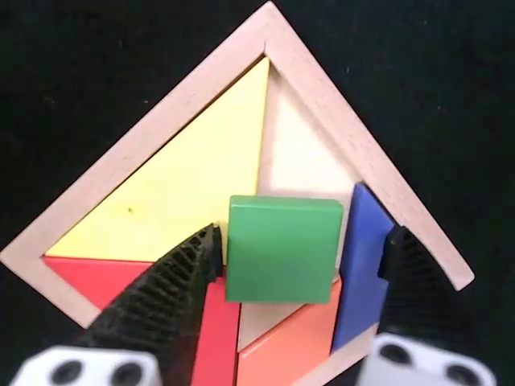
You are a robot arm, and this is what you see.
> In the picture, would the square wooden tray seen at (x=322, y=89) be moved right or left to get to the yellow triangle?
left
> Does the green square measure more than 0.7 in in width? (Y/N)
Y
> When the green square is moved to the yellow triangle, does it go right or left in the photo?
left
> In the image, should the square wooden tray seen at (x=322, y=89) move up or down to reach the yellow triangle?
down
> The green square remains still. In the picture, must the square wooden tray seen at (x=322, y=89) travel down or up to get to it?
down
